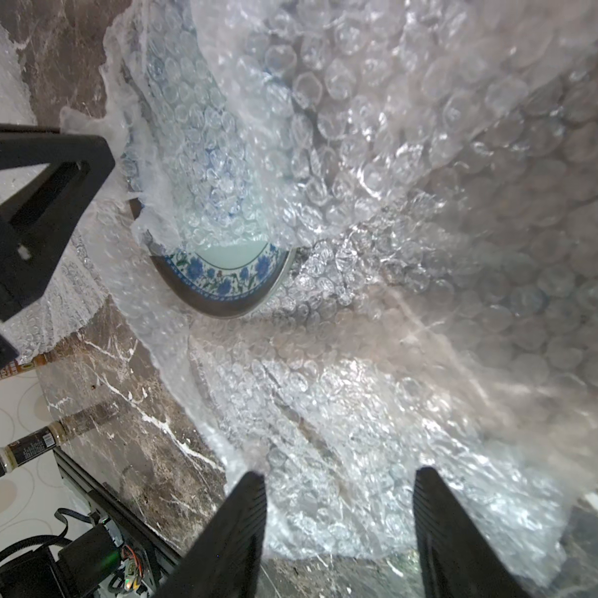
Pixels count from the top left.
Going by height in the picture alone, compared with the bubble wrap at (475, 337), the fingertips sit lower.
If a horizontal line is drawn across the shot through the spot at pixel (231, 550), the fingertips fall above it.
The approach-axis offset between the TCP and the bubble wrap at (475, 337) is 4.3 centimeters.
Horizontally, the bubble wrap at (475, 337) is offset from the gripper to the right.
